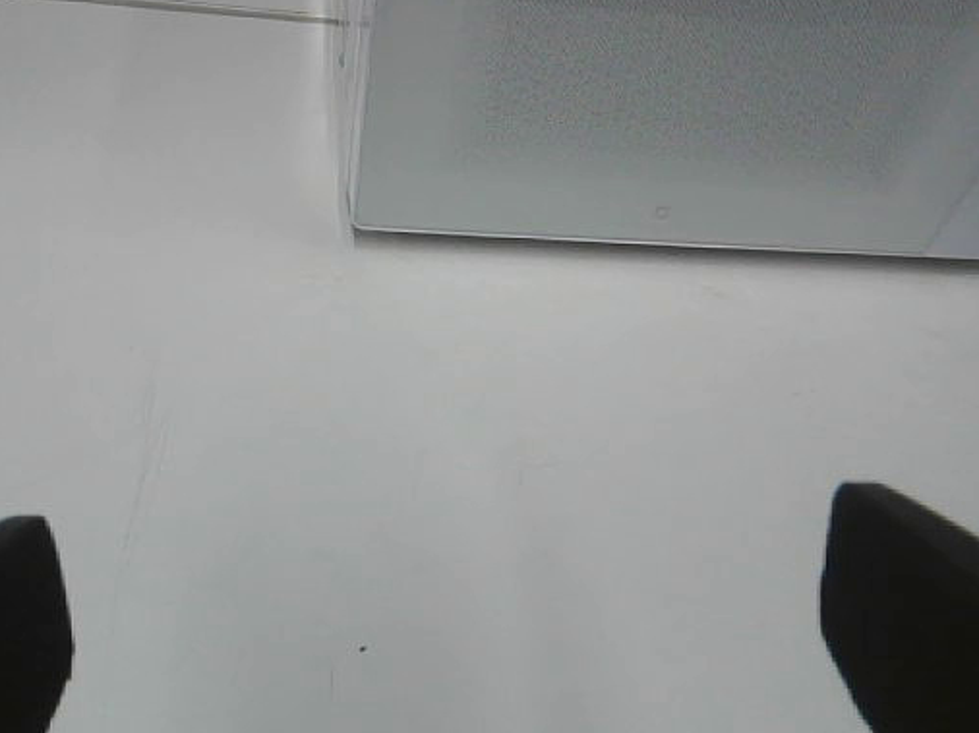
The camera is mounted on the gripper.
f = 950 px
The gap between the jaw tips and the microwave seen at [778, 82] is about 348 millimetres.
